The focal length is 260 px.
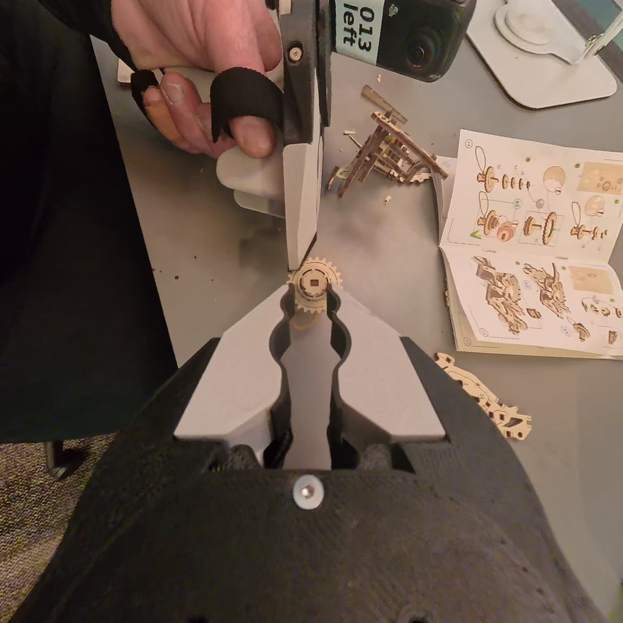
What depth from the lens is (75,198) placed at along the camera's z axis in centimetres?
19.5

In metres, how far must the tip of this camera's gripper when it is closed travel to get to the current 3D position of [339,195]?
0.102

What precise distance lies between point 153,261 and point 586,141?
44.6 cm

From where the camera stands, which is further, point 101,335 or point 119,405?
point 119,405

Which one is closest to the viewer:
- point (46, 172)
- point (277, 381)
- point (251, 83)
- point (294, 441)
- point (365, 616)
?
point (365, 616)

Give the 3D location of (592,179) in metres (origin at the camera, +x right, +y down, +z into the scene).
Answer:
(0.234, -0.110, 0.218)

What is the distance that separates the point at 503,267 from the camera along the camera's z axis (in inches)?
8.31

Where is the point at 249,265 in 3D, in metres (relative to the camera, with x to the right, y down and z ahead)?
(-0.045, -0.034, 0.190)

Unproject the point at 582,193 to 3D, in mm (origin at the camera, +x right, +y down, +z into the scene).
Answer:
(229, -99, 221)

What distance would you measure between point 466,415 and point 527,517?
2.2 cm

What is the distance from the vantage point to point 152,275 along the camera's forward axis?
208 millimetres

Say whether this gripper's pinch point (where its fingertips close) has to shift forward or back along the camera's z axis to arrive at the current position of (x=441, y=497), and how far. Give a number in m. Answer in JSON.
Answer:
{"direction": "back", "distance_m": 0.104}

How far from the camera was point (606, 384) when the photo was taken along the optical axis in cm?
20.3

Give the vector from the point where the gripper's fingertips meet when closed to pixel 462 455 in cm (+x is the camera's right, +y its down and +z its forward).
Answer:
(3.4, 4.8, -9.3)

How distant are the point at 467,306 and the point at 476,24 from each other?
370mm

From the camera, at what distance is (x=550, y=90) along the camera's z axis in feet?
0.971

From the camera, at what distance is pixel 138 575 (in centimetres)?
4.0

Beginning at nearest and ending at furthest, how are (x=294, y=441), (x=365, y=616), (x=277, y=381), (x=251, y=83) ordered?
(x=365, y=616)
(x=277, y=381)
(x=251, y=83)
(x=294, y=441)

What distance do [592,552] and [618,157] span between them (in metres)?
0.293

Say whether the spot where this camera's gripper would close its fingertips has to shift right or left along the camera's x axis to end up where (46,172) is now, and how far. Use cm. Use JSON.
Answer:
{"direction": "left", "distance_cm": 19.7}

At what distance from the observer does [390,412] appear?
6.8 cm

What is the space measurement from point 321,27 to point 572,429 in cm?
30.1

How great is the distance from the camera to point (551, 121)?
11.27 inches

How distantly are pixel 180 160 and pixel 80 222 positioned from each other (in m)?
0.088

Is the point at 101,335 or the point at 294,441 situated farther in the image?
the point at 101,335

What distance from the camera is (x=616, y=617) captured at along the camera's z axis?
159 mm
